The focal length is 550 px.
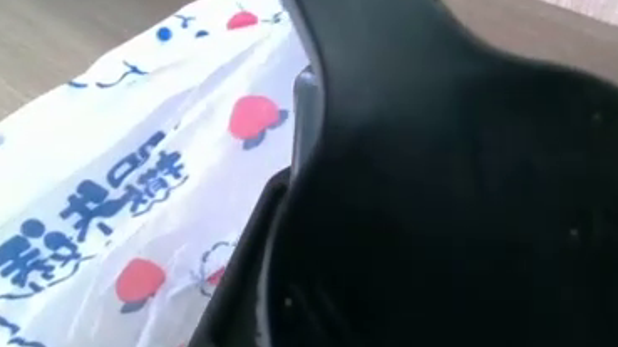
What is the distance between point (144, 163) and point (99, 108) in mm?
33

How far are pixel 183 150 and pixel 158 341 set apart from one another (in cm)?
10.0

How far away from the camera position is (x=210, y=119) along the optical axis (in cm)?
26.1

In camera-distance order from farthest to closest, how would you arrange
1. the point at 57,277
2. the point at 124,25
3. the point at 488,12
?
the point at 124,25 → the point at 488,12 → the point at 57,277

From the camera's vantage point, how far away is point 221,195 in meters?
0.292

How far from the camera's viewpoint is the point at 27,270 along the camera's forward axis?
0.822 feet

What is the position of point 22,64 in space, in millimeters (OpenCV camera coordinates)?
(-250, -94, 501)

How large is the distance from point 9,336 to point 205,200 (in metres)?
0.110

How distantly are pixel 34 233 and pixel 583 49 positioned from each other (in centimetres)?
32.8

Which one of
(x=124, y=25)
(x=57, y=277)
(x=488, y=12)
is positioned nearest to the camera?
(x=57, y=277)

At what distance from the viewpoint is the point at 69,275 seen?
271mm

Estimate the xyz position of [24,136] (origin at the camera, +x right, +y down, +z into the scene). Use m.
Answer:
(-0.110, -0.014, 0.220)

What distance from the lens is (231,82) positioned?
0.259 m

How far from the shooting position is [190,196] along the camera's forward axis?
0.280 metres

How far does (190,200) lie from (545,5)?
260 mm

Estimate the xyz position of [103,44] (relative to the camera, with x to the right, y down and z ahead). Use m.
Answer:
(-0.180, -0.113, 0.502)

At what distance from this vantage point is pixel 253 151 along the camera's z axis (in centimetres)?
28.6

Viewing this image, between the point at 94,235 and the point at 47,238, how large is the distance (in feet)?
0.079

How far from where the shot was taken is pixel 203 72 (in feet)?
0.816

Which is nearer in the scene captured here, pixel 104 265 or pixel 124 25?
pixel 104 265

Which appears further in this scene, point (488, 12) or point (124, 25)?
point (124, 25)

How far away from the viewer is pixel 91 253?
27.3 centimetres

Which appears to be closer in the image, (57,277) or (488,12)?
(57,277)
